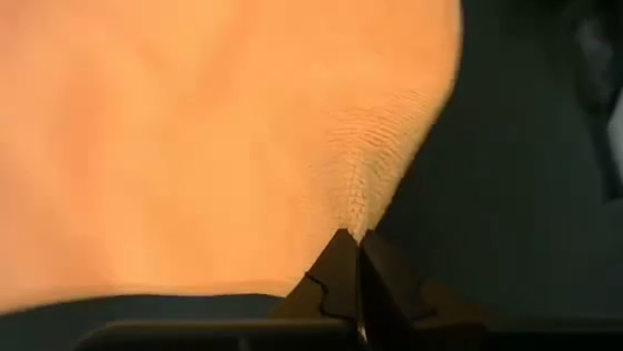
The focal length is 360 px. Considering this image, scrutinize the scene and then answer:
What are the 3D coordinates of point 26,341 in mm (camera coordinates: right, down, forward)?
(-150, 87, 190)

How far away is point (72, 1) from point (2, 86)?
5.8 cm

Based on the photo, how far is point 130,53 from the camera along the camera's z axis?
0.647 ft

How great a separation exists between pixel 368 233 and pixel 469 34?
160 millimetres

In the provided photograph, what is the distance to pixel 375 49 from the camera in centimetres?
18.0

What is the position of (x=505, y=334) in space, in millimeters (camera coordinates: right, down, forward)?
(19, 16, 34)

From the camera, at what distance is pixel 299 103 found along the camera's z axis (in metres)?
0.18

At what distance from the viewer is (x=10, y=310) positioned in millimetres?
186

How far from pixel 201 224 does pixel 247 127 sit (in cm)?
5.2

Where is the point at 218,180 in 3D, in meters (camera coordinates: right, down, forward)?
(-0.045, 0.003, 0.178)

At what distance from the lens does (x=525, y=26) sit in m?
0.20

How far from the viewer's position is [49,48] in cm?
19.9

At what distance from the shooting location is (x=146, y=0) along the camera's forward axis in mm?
200

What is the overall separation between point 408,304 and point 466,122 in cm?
16.3

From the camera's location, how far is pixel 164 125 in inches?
7.44

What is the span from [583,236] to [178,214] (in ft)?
0.71

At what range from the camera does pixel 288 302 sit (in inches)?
2.52

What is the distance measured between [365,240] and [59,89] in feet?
0.62
